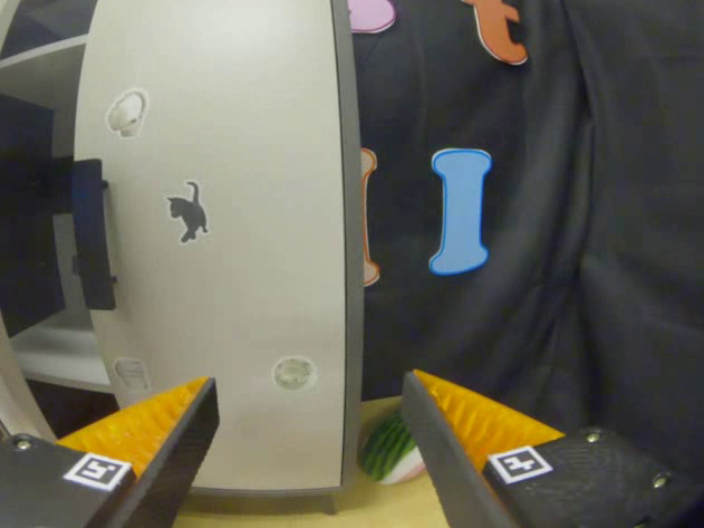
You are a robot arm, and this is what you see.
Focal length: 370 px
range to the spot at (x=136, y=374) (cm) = 30.4
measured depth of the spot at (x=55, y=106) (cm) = 40.9
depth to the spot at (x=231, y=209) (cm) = 28.4
